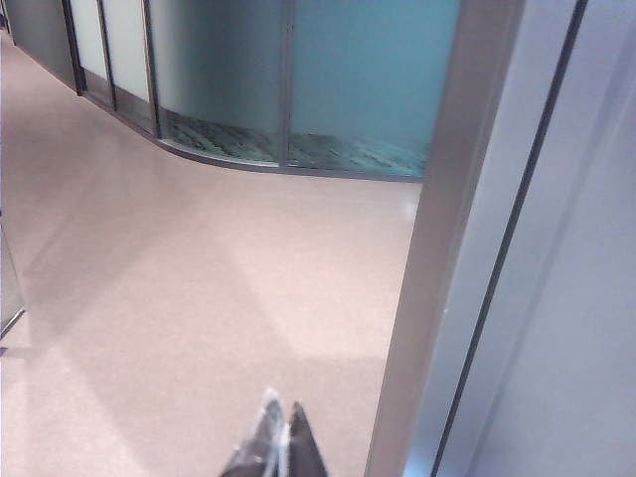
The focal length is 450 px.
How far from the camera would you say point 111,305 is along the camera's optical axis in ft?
4.724

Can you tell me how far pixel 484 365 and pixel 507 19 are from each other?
20.5 centimetres

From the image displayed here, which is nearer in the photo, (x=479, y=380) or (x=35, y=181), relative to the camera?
(x=479, y=380)

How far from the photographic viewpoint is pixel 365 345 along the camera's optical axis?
1409 mm

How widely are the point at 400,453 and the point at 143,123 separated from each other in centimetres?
289.4

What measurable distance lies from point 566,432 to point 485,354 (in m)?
0.109

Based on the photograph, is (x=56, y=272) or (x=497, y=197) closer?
(x=497, y=197)

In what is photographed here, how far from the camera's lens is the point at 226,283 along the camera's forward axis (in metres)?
1.609

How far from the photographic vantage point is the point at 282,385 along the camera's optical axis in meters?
1.238

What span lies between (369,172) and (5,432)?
2063 millimetres

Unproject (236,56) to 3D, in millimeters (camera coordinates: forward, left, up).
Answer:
(2341, 467, 949)

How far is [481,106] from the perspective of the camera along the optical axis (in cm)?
23.8

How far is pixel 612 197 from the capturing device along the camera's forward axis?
248 millimetres

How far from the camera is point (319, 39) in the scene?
2.276 metres

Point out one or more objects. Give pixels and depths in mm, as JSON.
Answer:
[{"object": "pale corridor floor", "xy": [179, 279], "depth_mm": 1596}, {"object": "door frame post", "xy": [437, 299], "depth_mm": 290}]

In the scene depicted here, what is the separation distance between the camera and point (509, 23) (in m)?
0.210

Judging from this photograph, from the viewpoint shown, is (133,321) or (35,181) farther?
(35,181)

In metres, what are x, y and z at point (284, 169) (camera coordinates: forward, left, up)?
(2.623, 0.243, 0.410)
